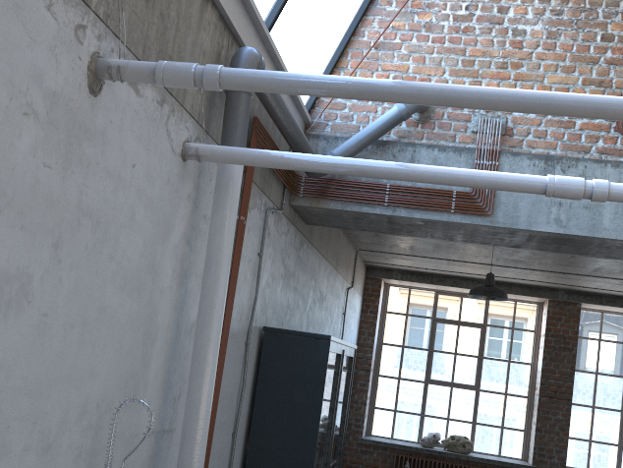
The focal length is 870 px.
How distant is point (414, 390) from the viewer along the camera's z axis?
53.7ft

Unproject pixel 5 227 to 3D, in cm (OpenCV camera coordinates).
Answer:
(-103, -2, 288)

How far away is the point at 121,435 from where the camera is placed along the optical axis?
4214 mm

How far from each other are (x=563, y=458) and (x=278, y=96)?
11410 mm

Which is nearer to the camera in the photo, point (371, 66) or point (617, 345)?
point (371, 66)

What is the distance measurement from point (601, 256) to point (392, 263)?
6.81m

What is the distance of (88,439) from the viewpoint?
12.5 feet

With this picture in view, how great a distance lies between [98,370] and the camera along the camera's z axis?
383cm

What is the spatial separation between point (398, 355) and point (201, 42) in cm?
1238

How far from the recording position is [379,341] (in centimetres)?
1653

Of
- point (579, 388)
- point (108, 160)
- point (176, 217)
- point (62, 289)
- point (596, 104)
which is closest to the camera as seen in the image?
point (596, 104)

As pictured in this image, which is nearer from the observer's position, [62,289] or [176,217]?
[62,289]

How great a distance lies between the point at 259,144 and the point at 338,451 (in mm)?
4058

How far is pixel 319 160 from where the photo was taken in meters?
4.55

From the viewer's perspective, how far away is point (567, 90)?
776 centimetres

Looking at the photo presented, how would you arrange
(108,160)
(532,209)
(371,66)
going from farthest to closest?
(371,66) > (532,209) > (108,160)

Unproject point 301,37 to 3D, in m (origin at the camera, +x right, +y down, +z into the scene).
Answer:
(-0.09, -1.57, 6.97)

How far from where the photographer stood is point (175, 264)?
187 inches

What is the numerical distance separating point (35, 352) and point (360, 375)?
12.9 metres

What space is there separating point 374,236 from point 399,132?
448 centimetres

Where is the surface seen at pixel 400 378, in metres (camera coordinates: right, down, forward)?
(1.65, 2.69, 16.42)

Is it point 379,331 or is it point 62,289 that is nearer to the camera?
point 62,289

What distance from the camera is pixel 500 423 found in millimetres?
16063
